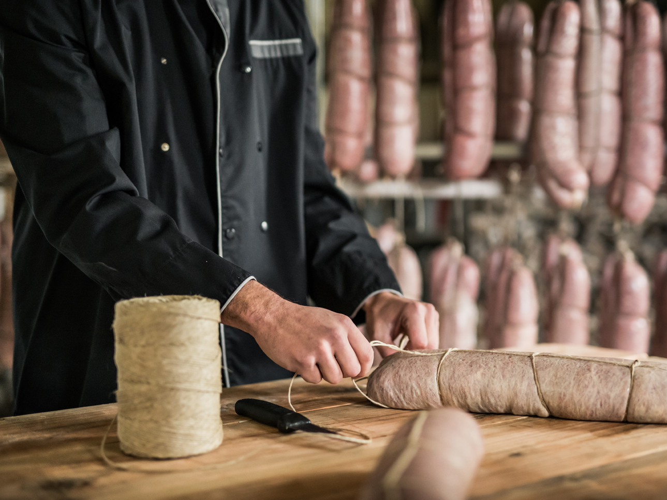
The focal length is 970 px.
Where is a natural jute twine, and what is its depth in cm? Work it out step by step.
Position in the image: (167, 376)
Endpoints: (167, 295), (169, 457)
Apparent span = √((169 - 167)² + (457 - 295)²) = 162 px
Actual span ≈ 15.2 cm
Distance from the camera = focal length × actual span / apparent span = 970 × 15.2 / 162 = 91.0 cm
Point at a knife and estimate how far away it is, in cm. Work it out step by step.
Position in the image: (276, 416)
Endpoints: (234, 403), (336, 434)
Apparent span = √((336 - 234)² + (434 - 403)²) = 107 px
Actual span ≈ 11.2 cm
Distance from the camera = focal length × actual span / apparent span = 970 × 11.2 / 107 = 101.5 cm
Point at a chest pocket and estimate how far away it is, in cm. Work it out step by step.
Position in the image: (276, 48)
Endpoints: (251, 49), (301, 46)
Apparent span = √((301 - 251)² + (49 - 46)²) = 50 px
Actual span ≈ 7.2 cm
Distance from the camera = focal length × actual span / apparent span = 970 × 7.2 / 50 = 139.7 cm
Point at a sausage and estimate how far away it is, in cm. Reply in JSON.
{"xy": [536, 385], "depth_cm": 105.2}
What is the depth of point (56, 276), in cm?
126.2
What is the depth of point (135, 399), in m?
0.915
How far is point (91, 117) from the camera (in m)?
1.134
